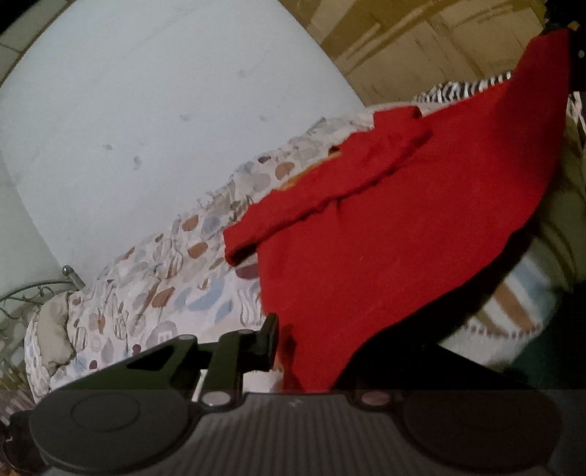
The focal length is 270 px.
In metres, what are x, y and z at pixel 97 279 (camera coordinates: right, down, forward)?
(-0.722, 0.091, 0.790)

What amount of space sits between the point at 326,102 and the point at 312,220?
151.6cm

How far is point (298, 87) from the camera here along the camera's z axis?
147.3cm

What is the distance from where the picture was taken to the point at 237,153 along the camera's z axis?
153.4cm

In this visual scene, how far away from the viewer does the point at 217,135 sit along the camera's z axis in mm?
1479

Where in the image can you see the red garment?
(385, 227)

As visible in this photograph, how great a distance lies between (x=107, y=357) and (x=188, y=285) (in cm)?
30.4

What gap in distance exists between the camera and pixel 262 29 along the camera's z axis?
4.282 feet

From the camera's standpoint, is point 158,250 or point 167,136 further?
point 167,136

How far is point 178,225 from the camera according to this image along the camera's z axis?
0.743 m

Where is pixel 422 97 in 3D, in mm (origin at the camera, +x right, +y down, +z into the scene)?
(428, -535, 741)

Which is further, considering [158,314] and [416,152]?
[158,314]

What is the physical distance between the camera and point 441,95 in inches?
25.08

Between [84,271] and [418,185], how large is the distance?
210.0 centimetres

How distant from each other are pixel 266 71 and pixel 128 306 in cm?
154.9

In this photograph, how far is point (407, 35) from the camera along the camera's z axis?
79.8 centimetres

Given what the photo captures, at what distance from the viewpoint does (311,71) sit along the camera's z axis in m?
1.450

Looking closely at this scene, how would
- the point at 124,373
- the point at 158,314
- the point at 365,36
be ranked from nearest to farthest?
1. the point at 124,373
2. the point at 158,314
3. the point at 365,36
